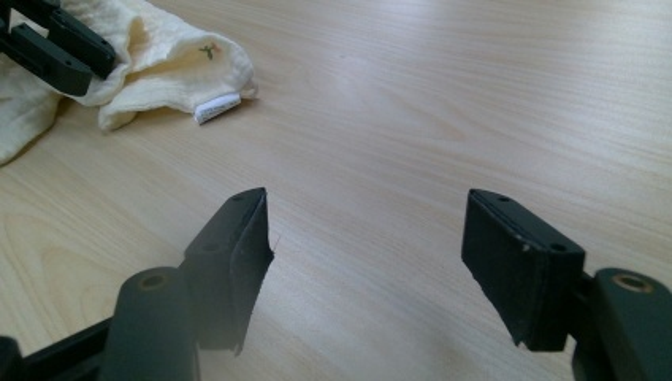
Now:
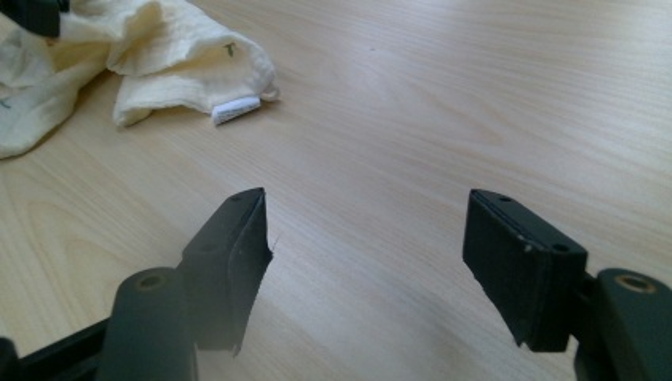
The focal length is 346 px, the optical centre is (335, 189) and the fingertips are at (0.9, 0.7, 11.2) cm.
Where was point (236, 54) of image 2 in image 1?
[215, 56]
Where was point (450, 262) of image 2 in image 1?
[437, 261]
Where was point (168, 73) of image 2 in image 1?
[150, 76]
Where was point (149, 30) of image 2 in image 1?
[132, 39]
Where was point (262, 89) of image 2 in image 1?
[242, 86]
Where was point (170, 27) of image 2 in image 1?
[151, 34]
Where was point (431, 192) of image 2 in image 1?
[412, 193]
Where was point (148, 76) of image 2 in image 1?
[130, 80]
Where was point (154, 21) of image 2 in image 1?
[136, 31]
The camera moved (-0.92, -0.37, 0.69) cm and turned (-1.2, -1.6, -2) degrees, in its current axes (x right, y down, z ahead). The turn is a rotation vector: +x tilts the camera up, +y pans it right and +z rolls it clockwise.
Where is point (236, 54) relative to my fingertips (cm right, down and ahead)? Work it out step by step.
Match in image 1: (215, 56)
Lens distortion: small
With the camera's turn undone = (215, 56) rotated by (1.2, 1.6, 2) degrees = (230, 45)
Shift in y = 45 - 54 = -9 px, too small to triangulate
Depth ~ 21.1 cm
Right of the camera = (x - centre x) * depth / focal length = (236 - 335) * 21.1 / 346 = -6.0 cm
Down from the camera = (y - centre y) * depth / focal length = (54 - 189) * 21.1 / 346 = -8.2 cm
Offset = (right, down, depth) - fingertips = (-6.0, -8.2, 21.1) - (0.9, 0.7, 11.2) = (-6.9, -8.9, 9.9) cm
Would the fingertips close on that exact spot? no
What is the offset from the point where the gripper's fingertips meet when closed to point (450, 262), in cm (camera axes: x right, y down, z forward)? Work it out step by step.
Match in image 1: (437, 261)
Lens distortion: small
With the camera's turn undone = (437, 261) rotated by (1.2, 1.6, 2) degrees = (445, 258)
Shift in x = 445 - 450 = -5 px, too small to triangulate
Depth ~ 14.0 cm
Right of the camera = (x - centre x) * depth / focal length = (450 - 335) * 14.0 / 346 = 4.7 cm
Down from the camera = (y - centre y) * depth / focal length = (262 - 189) * 14.0 / 346 = 3.0 cm
Offset = (right, down, depth) - fingertips = (4.7, 3.0, 14.0) - (0.9, 0.7, 11.2) = (3.8, 2.3, 2.8) cm
Would the fingertips close on that exact spot? no
